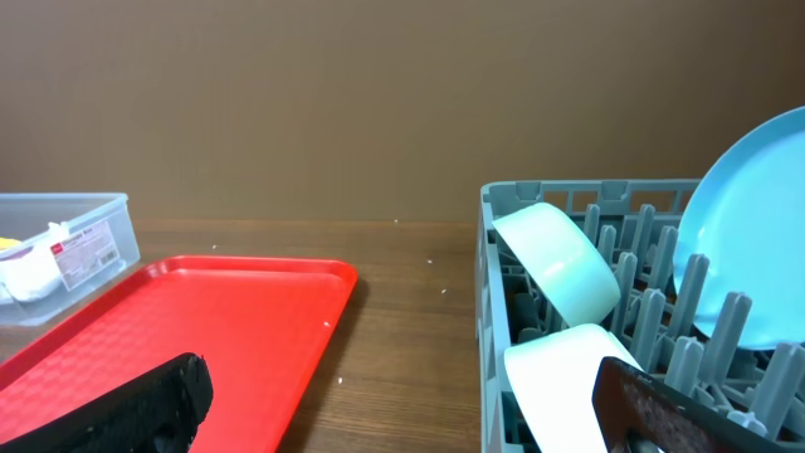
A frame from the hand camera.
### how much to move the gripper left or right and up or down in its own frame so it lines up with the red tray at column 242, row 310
left by 177 mm, down by 205 mm

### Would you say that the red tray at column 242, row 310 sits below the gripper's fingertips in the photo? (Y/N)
N

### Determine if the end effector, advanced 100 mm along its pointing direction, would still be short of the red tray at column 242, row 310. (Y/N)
Y

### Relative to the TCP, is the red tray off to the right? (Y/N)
N

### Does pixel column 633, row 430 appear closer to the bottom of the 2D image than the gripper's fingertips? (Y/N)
Y

